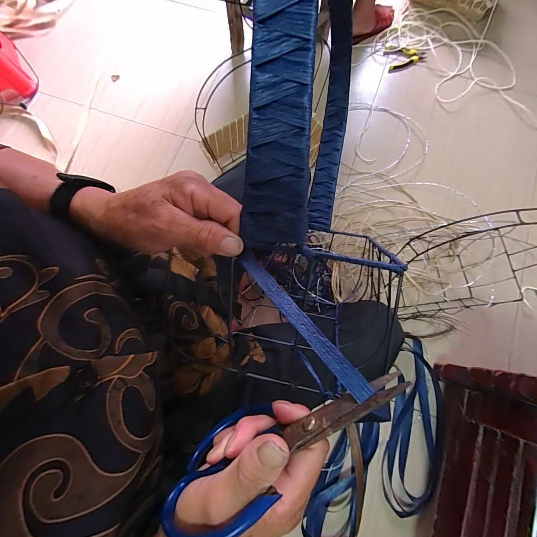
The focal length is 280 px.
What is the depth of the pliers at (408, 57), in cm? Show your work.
Edges: (389, 65), (425, 57)
Actual size parallel to the image plane ≈ 14.3 cm
Apparent size = √((425 − 389)² + (65 − 57)²) = 37 px
Distance from the camera = focal length × actual size / apparent size = 280 × 14.3 / 37 = 108.2 cm
